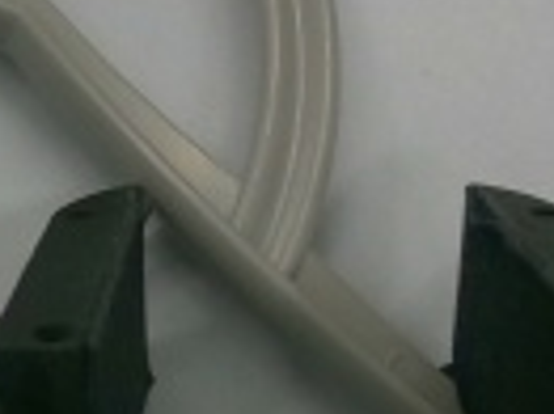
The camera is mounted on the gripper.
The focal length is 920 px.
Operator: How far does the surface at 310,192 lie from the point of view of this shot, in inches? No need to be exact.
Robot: 5 in from the camera.
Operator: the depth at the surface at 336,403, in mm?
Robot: Its depth is about 116 mm.
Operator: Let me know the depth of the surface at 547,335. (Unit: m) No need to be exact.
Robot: Close to 0.08 m.
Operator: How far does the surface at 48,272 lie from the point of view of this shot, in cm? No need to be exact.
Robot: 8 cm or so.
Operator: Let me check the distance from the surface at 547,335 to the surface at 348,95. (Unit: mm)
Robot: Straight line: 63 mm.
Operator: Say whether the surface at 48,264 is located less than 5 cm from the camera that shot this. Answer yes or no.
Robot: No
